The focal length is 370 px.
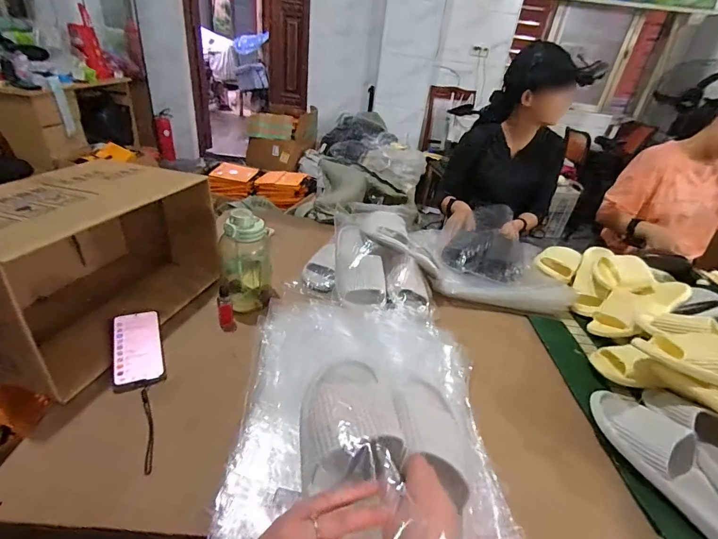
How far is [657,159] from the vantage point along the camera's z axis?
1365mm

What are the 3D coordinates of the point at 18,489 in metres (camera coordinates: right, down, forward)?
(-0.427, 0.275, 0.458)

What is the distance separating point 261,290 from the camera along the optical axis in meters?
0.79

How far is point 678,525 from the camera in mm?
531

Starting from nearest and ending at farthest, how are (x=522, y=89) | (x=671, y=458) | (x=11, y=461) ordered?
(x=11, y=461)
(x=671, y=458)
(x=522, y=89)

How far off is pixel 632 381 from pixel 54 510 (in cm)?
96.6

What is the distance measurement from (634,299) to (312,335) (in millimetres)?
763

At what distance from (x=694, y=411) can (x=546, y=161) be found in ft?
3.33

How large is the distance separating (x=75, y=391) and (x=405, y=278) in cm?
64.1

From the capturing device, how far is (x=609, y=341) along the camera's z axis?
0.88m

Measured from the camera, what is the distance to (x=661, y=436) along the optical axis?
0.58m

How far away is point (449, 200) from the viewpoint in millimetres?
1398

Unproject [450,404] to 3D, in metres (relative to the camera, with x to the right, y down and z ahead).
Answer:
(0.138, 0.203, 0.551)

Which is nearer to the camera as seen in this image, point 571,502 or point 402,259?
point 571,502

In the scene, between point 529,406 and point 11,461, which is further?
point 529,406

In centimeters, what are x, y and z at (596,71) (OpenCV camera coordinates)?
(70.7, -58.8, 108.5)

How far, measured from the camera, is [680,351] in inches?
25.04

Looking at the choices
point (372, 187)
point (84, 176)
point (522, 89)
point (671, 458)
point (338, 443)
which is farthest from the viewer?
point (372, 187)

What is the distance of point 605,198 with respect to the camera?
153.6 cm

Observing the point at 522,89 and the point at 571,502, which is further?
the point at 522,89

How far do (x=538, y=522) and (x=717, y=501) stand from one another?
27.1 centimetres

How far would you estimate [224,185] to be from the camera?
7.748ft

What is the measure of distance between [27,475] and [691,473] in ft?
3.17
